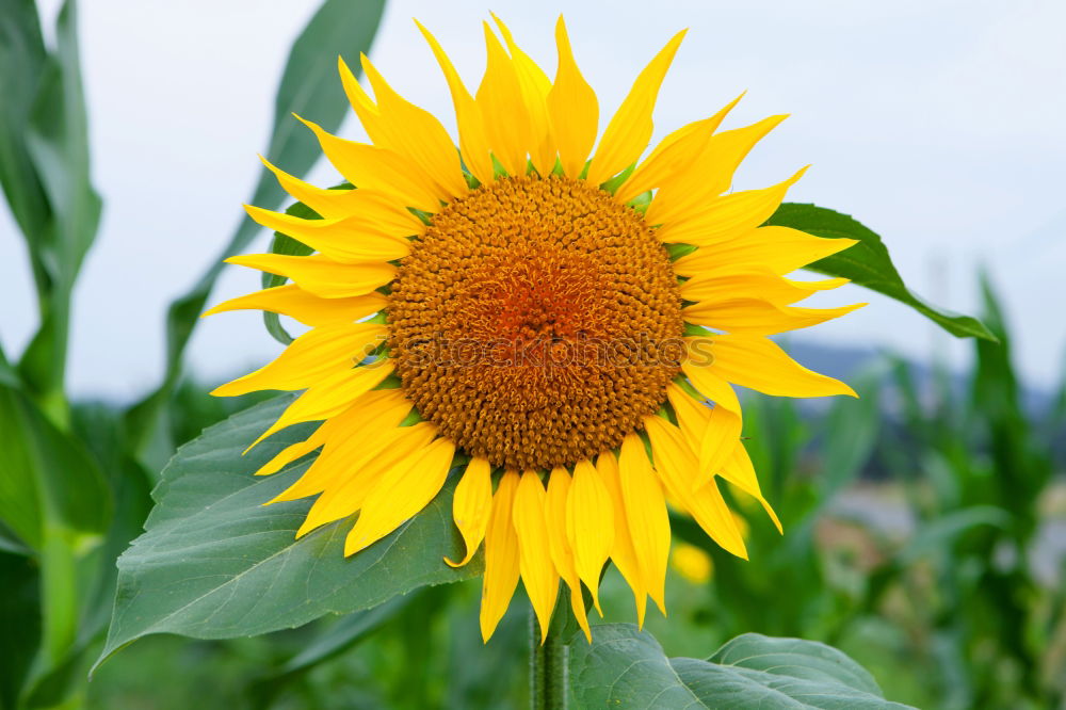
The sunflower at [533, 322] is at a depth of 48.7 centimeters.
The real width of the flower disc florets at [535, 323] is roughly 10.3 centimeters.
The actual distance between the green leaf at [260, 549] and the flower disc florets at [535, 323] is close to 12.2 centimeters.
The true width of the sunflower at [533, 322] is 21.9 centimeters.
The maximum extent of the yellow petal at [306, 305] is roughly 6.2 centimeters.
